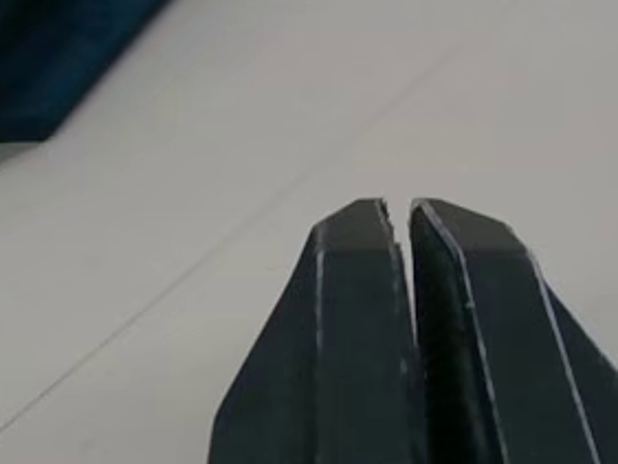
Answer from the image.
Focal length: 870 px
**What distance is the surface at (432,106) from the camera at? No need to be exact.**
approximately 296 mm

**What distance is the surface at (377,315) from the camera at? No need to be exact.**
approximately 69 mm

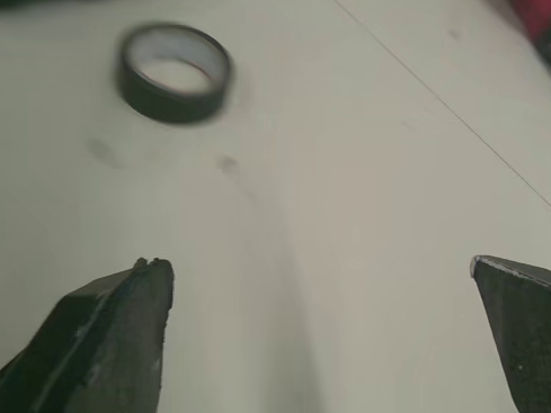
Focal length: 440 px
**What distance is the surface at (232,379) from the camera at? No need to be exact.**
approximately 144 mm

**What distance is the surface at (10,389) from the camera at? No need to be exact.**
approximately 56 mm

